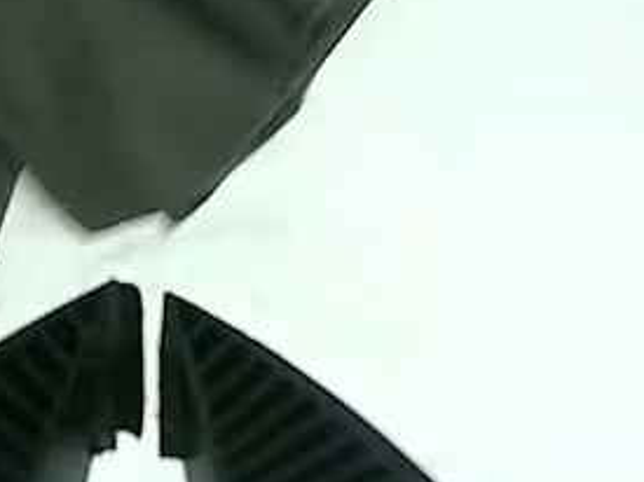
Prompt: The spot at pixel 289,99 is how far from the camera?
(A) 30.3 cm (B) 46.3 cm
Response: A

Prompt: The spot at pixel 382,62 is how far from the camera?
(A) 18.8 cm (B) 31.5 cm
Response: B

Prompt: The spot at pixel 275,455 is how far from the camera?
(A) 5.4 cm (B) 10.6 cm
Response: B

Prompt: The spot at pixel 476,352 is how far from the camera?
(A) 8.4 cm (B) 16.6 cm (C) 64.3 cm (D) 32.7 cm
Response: D

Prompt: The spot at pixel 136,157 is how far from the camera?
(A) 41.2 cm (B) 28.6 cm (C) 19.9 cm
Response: B

